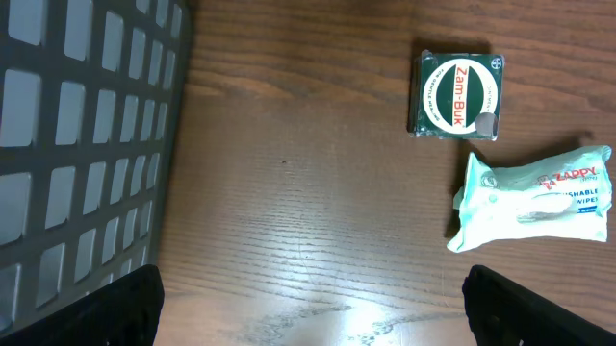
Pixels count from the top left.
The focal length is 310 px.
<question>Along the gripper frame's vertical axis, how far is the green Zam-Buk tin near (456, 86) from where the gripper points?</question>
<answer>2.9 centimeters up</answer>
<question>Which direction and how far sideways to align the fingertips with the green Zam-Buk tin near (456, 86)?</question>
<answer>11.0 centimeters right</answer>
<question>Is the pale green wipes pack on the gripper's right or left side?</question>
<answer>Right</answer>
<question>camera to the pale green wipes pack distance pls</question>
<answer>22.5 centimeters</answer>
